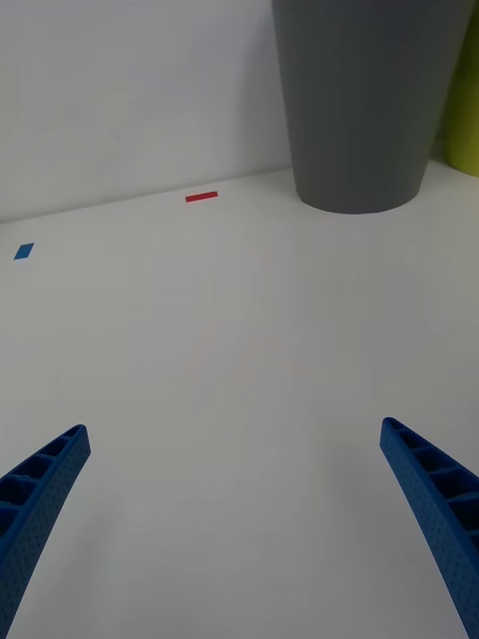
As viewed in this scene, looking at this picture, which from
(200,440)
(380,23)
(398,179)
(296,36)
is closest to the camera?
(200,440)

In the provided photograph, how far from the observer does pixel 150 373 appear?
31.5 cm

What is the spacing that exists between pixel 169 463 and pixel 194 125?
0.450m

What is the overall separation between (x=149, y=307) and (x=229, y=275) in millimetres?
87

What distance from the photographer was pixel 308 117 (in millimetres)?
409

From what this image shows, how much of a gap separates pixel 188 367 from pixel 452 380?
0.195 m

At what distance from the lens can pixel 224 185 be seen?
56.7cm

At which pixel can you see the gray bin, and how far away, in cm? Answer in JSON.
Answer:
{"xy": [367, 100], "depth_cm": 37.1}

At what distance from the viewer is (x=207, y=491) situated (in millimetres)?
238

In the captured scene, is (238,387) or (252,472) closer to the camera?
(252,472)

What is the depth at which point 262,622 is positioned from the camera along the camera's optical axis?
0.187m

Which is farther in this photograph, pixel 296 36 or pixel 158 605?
pixel 296 36

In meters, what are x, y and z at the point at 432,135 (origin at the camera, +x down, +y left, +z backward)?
(-0.202, -0.210, -0.420)

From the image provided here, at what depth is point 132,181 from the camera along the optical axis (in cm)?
56.5

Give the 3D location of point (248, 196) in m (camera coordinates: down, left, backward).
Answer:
(-0.170, -0.015, -0.531)

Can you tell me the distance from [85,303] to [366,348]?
277mm

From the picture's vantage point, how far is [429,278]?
356 millimetres

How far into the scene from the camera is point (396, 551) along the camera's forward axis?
0.201 meters
